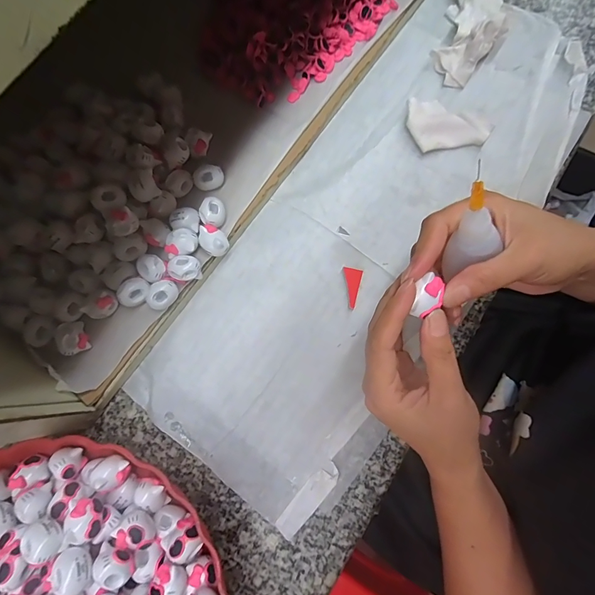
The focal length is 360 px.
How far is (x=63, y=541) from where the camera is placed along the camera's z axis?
0.232 metres

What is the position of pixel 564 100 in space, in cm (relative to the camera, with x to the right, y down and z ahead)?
(24.9, -18.4, 34.0)

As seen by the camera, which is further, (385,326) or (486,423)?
(486,423)

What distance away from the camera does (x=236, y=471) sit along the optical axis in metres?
0.285

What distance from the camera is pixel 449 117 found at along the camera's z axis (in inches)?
13.12

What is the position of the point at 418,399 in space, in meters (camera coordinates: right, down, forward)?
(0.071, 0.060, 0.214)

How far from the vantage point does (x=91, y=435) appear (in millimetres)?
305

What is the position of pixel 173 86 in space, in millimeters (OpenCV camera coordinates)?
(-119, -203, 349)

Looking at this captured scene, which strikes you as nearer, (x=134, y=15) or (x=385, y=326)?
(x=385, y=326)

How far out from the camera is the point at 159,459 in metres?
0.294

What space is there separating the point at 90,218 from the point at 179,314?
4.08 inches

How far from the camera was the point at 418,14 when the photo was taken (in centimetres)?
38.0

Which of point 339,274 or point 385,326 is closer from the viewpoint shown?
point 385,326

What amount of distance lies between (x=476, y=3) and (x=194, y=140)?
30.3cm

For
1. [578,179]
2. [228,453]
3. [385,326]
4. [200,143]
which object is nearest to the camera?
[385,326]

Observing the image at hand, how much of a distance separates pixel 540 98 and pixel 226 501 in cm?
45.3

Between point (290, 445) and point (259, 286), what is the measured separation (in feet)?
0.433

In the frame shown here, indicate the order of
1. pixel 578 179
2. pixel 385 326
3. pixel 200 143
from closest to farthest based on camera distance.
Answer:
pixel 385 326, pixel 200 143, pixel 578 179

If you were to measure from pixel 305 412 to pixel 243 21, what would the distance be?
0.355 metres

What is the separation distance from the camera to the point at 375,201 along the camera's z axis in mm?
328

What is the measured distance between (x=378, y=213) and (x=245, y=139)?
5.57 inches

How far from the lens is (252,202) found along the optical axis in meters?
0.320

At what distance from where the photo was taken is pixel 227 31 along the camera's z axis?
342 millimetres
